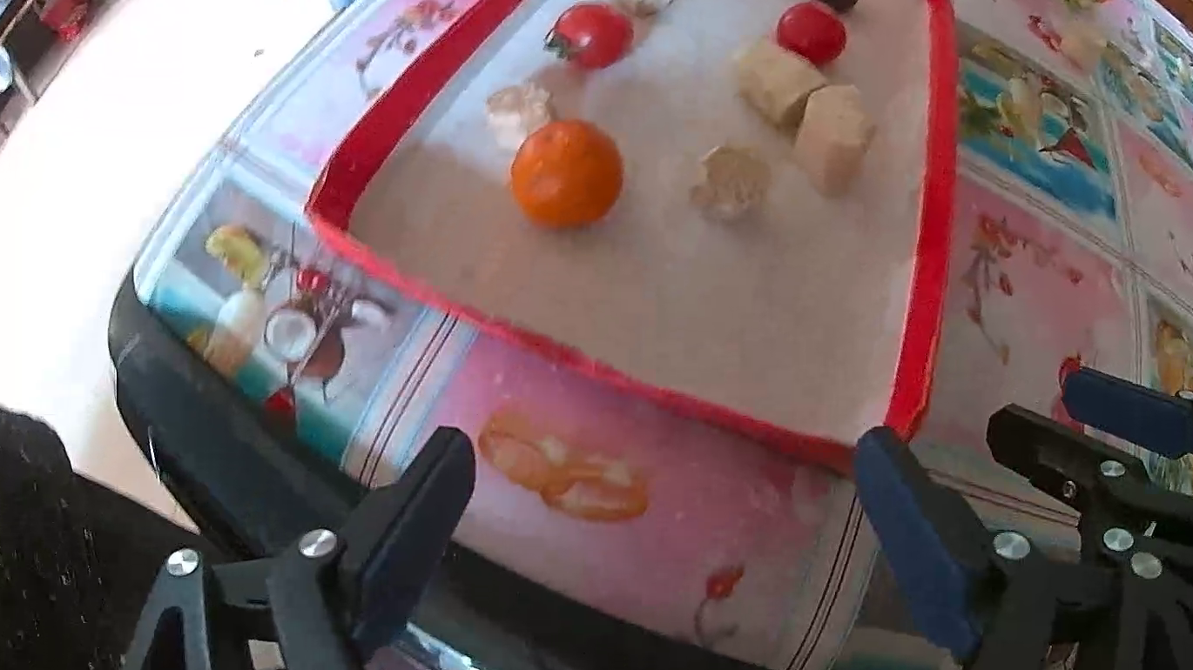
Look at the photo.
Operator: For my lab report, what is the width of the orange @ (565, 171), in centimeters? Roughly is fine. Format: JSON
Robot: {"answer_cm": 3}
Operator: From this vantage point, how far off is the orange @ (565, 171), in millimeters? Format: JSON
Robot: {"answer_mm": 157}
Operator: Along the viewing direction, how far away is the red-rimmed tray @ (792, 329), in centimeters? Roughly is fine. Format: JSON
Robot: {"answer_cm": 17}
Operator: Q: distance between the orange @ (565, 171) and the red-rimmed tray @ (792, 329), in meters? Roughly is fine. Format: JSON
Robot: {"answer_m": 0.09}
